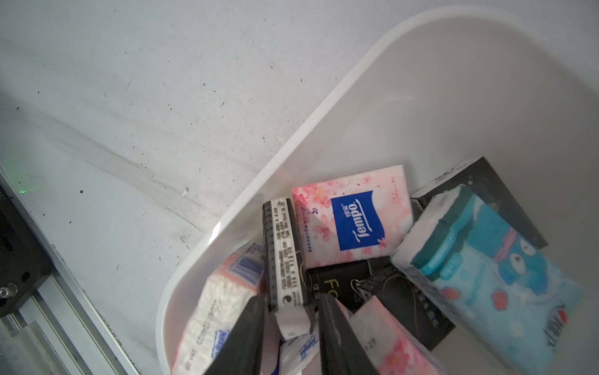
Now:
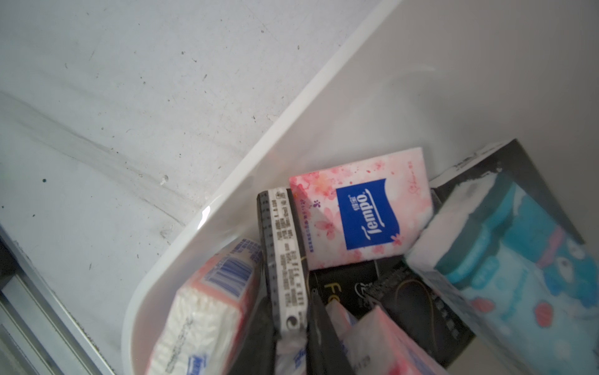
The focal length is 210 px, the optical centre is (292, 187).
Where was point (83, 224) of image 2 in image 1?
[113, 230]
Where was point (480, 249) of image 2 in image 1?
[448, 247]
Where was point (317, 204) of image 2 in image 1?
[315, 211]
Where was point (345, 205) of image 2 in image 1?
[339, 213]
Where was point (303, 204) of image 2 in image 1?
[303, 211]
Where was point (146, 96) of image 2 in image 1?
[172, 120]
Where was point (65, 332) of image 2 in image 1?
[92, 327]
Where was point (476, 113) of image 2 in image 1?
[453, 135]
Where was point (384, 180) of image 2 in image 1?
[371, 192]
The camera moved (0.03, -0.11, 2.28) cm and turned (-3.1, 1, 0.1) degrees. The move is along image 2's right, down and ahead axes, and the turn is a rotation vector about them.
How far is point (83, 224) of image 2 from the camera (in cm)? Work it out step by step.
Same point in image 1: (113, 230)
Lens distortion: small
With the camera's turn undone = (113, 230) rotated by (3.1, -1, -0.1) degrees = (108, 219)
Shift in x = 108 − 83 = 25 px
Pixels from centre = 108 − 292 = -184 px
Depth = (focal length × move right − pixels from centre × move ahead) ÷ shift = (210 × 0.03 − (-184) × 2.28) ÷ 25 = (6.3 − (-419.52)) ÷ 25 = 425.82 ÷ 25 = 17.0 cm
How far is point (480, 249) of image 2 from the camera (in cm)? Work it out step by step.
Same point in image 1: (448, 247)
Lens distortion: small
With the camera's turn undone = (448, 247) rotated by (3.1, -1, -0.1) degrees = (440, 234)
Shift in x = 440 − 480 = -40 px
Pixels from centre = 440 − 292 = 148 px
Depth = (focal length × move right − pixels from centre × move ahead) ÷ shift = (210 × 0.03 − 148 × 2.28) ÷ (-40) = (6.3 − 337.44) ÷ (-40) = -331.14 ÷ (-40) = 8.3 cm
